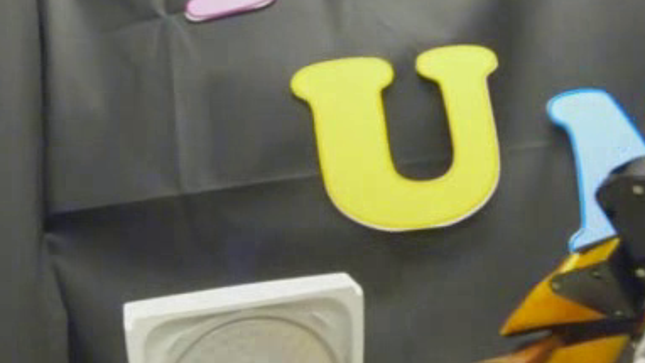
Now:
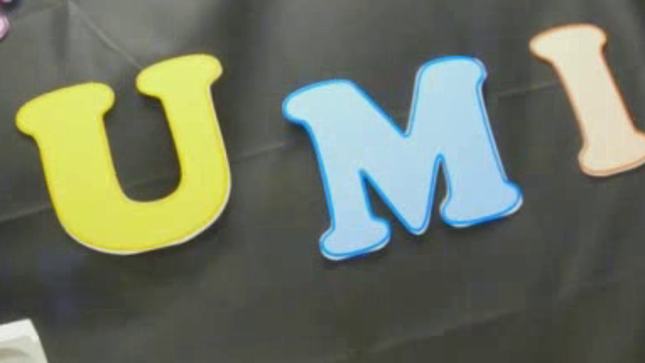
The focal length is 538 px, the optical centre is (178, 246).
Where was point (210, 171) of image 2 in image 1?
[481, 159]
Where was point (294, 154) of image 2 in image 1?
[555, 154]
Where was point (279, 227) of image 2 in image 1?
[535, 222]
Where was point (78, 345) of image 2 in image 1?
hidden
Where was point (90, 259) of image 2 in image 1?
[347, 232]
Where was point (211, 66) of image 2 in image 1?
[488, 58]
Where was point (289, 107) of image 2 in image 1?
[552, 108]
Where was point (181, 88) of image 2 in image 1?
[459, 75]
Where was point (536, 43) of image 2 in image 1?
out of view
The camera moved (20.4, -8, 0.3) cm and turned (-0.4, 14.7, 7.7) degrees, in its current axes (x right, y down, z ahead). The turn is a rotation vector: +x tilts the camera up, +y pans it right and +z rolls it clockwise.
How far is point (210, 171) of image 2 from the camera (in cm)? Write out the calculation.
In image 1: (481, 159)
Lens distortion: too large to triangulate
Estimated depth: about 83.7 cm
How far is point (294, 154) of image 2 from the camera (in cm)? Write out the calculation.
In image 1: (555, 154)
Lens distortion: too large to triangulate
Estimated depth: about 82.2 cm
